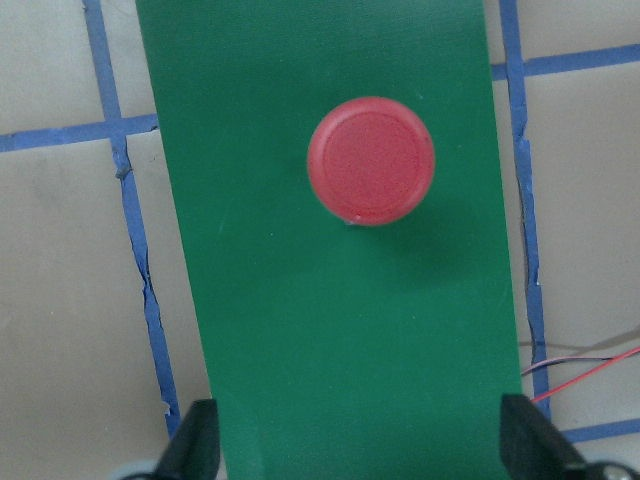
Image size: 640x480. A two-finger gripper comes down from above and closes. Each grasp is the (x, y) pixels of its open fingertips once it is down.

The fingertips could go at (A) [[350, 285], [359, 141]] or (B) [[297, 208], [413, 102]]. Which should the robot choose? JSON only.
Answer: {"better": "B", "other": "finger_hits_object"}

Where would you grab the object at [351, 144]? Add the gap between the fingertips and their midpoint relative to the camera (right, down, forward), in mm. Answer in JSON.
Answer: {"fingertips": [[345, 82], [376, 242]], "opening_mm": 70, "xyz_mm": [17, -33, 202]}

